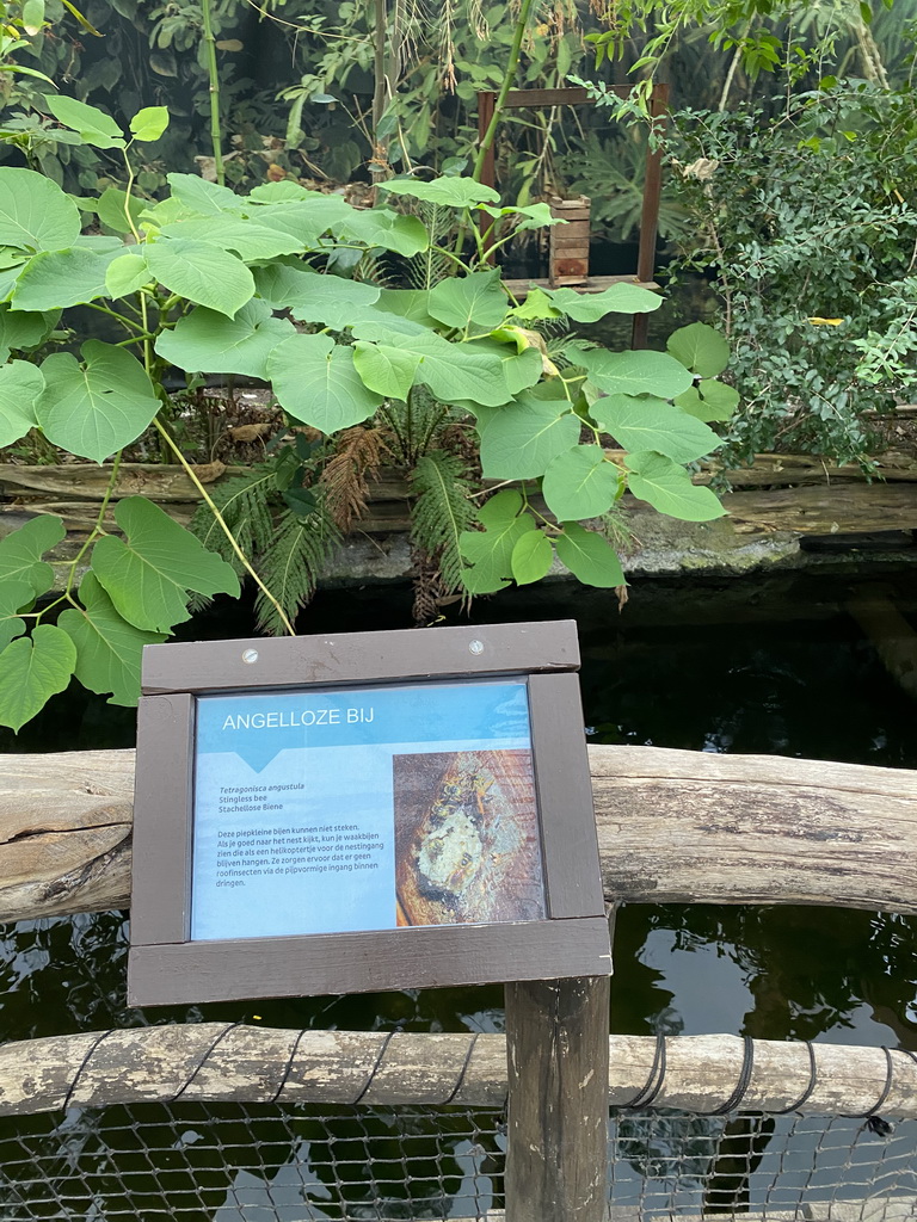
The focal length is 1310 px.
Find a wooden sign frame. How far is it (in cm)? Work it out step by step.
Location: (389, 948)
Edge pixels: (136, 849), (591, 794)
Size in pixels = √((591 − 136)² + (849 − 794)²) = 458 px
Real size ≈ 38.5 cm
Distance from the camera = focal length × real size / size in pixels = 1310 × 38.5 / 458 = 110.1 cm
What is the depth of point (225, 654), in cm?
114.2
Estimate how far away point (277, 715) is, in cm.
113.2
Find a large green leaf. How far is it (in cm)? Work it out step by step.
Location: (157, 567)
Edge pixels: (105, 536), (237, 597)
Size in pixels = √((237 − 105)² + (597 − 536)²) = 145 px
Real size ≈ 17.7 cm
Distance from the camera = focal length × real size / size in pixels = 1310 × 17.7 / 145 = 159.9 cm
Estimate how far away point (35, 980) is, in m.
2.15
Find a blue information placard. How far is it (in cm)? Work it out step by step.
Location: (364, 810)
Edge pixels: (194, 827), (533, 794)
Size in pixels = √((533 − 194)² + (827 − 794)²) = 341 px
Real size ≈ 29.0 cm
Distance from the camera = focal length × real size / size in pixels = 1310 × 29.0 / 341 = 111.4 cm
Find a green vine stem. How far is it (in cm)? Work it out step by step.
Location: (223, 524)
Edge pixels: (155, 419), (295, 634)
Size in pixels = √((295 − 155)² + (634 − 419)²) = 257 px
Real size ≈ 33.2 cm
Distance from the camera = focal length × real size / size in pixels = 1310 × 33.2 / 257 = 169.2 cm
